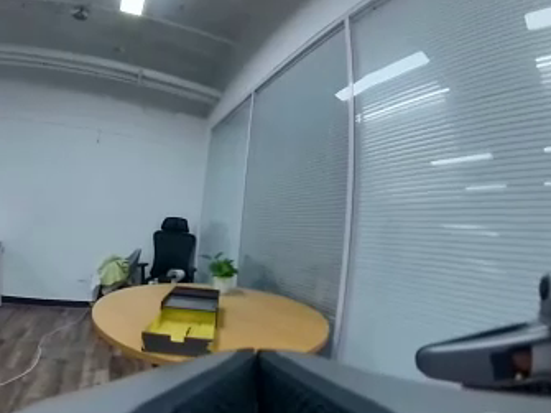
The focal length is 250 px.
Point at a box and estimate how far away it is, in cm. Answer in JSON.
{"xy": [180, 320], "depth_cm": 83.4}
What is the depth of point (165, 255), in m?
2.85
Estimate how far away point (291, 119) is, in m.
1.59
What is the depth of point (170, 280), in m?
2.66
